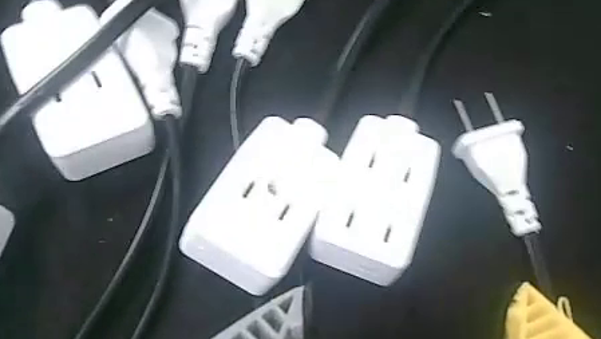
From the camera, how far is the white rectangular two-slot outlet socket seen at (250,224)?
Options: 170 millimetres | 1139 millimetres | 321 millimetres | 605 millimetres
170 millimetres
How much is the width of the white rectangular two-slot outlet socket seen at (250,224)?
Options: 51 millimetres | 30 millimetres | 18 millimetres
30 millimetres
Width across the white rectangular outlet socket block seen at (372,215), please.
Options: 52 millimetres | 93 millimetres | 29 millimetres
29 millimetres
